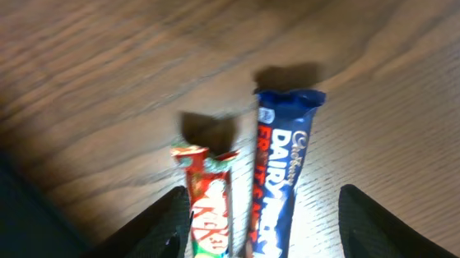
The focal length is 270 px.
<question>Taking the blue Dairy Milk bar at (x=280, y=159) as reference, does the red KitKat bar at (x=209, y=208) lie to the right or left of it in the picture?</question>
<answer>left</answer>
<question>Down or up in the image: which way moves the gripper away from the red KitKat bar at (x=209, y=208)?</question>
<answer>up</answer>
<question>The red KitKat bar at (x=209, y=208) is the goal: which vertical direction on screen gets the blue Dairy Milk bar at (x=280, y=159) there?</question>
<answer>down</answer>
